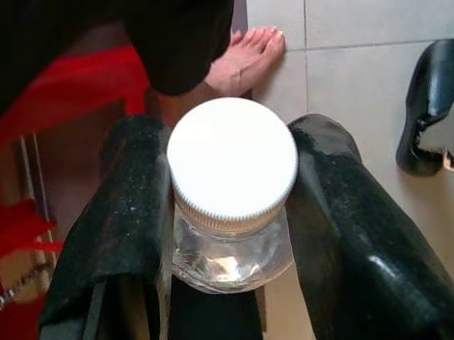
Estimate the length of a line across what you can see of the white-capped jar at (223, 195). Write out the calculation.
Physical size ≈ 2.2 cm
Edges: (174, 195), (286, 195)
Size in pixels = 286 - 174 = 112 px
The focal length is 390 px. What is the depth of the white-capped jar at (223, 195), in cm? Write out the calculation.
Depth = focal length · physical size / size in pixels = 390 · 2.2 / 112 = 7.7 cm
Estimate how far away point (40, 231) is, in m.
0.781
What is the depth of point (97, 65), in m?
0.480
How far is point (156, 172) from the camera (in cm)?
7.2
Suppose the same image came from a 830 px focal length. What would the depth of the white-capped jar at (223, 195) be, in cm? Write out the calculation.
Depth = focal length · physical size / size in pixels = 830 · 2.2 / 112 = 16.3 cm
